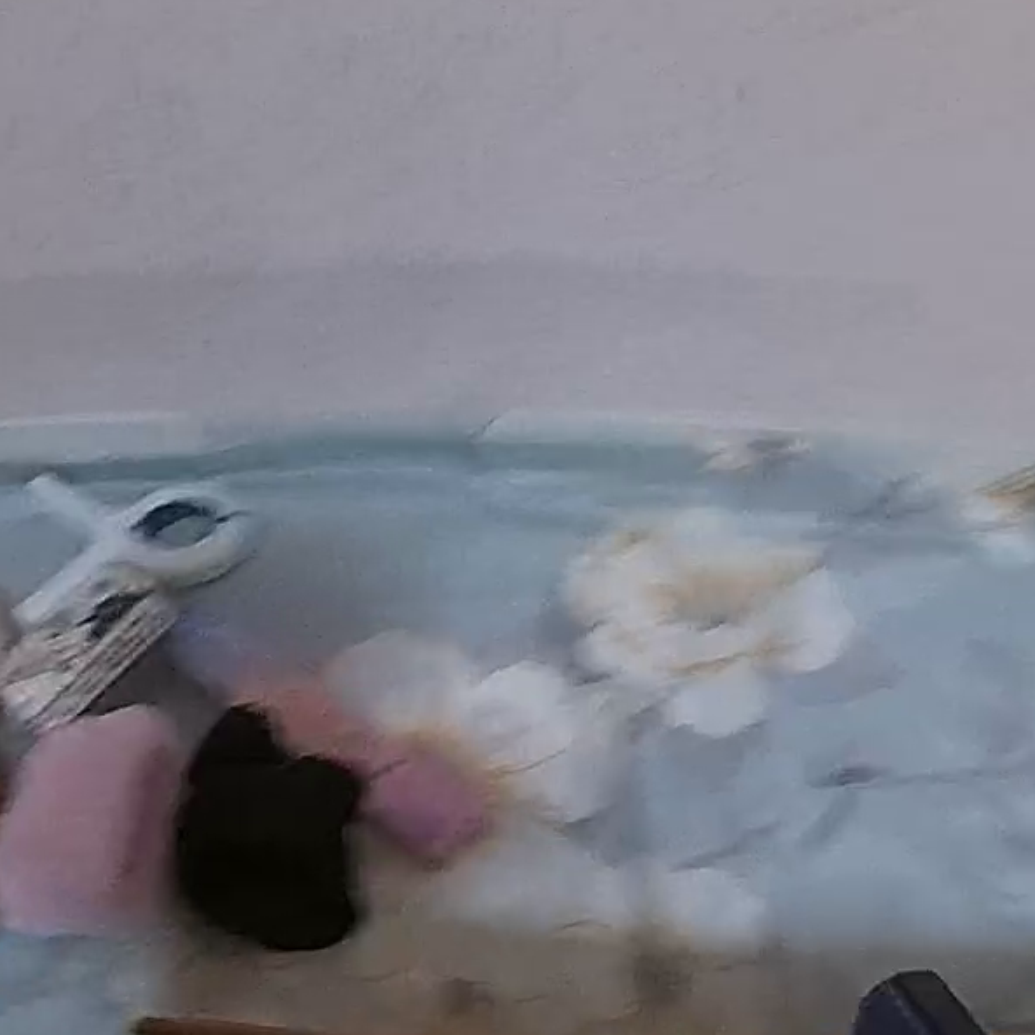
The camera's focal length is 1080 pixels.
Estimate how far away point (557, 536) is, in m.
0.372
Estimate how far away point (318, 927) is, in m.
0.313
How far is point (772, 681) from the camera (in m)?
0.335
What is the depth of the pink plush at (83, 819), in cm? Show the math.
Physical size ~ 7.0 cm
Endpoints: (69, 932), (97, 715)
Size in the image = sqrt((97 - 69)**2 + (932 - 715)**2) = 219 px
Depth = focal length * physical size / size in the image = 1080 * 7.0 / 219 = 34.5 cm
